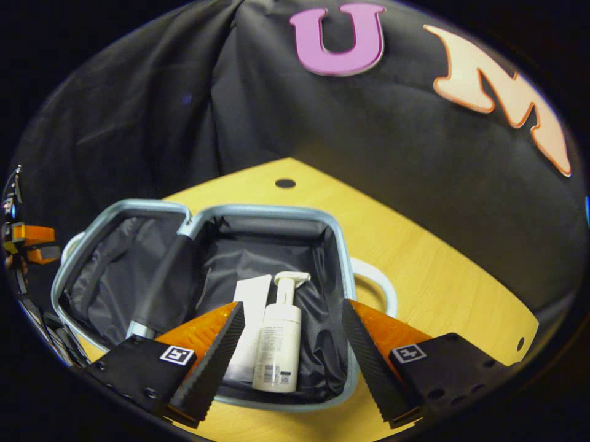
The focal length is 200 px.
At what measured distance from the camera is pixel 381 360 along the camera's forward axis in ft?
0.194

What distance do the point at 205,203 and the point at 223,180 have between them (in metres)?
0.123

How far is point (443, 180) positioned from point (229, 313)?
45.6 cm

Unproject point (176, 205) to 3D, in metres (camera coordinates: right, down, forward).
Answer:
(-0.212, -0.032, 0.304)

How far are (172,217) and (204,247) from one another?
0.100m

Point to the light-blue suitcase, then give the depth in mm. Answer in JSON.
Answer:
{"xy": [270, 210], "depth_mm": 303}

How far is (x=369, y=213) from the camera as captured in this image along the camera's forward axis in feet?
1.446

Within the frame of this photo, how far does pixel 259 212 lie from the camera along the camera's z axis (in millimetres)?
305

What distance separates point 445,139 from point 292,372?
493 millimetres

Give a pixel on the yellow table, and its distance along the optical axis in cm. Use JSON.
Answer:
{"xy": [430, 264], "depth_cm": 32.4}

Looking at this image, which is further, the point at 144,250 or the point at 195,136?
the point at 195,136

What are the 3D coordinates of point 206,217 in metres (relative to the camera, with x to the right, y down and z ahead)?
(-0.141, -0.007, 0.290)

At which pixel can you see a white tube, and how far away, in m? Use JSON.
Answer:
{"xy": [252, 313], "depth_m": 0.211}

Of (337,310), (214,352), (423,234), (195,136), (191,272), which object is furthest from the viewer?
(195,136)

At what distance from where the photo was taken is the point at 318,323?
0.217 metres

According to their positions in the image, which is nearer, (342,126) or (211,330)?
(211,330)

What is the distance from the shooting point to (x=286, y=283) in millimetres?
244

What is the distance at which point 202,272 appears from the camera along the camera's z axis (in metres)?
0.264

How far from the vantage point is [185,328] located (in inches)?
3.40

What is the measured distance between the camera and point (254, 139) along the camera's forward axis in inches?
29.17

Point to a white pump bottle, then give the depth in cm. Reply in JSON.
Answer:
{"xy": [278, 344], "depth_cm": 16.5}
